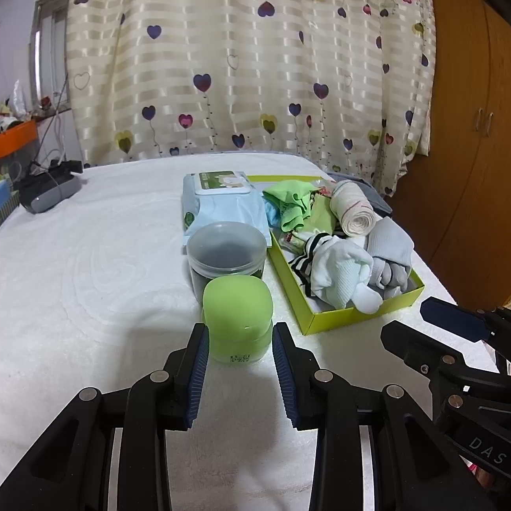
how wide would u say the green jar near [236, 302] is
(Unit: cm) 4.4 centimeters.
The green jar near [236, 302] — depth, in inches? 6.3 inches.
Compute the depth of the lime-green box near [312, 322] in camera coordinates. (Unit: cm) 19.1 centimeters.
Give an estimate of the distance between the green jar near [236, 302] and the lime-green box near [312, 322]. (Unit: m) 0.074 meters.
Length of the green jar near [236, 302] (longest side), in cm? 6.6 centimeters.
